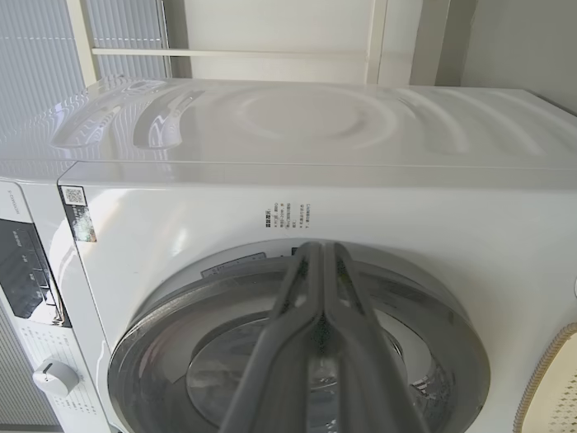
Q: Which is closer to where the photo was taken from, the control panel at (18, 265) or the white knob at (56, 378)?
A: The control panel
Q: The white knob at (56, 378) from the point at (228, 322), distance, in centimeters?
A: Approx. 27.0 cm
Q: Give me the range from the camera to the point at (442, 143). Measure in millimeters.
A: Approx. 451 mm
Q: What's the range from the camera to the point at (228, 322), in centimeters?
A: Approx. 44.6 cm
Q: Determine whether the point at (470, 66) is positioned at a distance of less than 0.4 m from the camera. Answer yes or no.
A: No
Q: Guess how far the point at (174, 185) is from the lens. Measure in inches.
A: Approx. 14.9 in
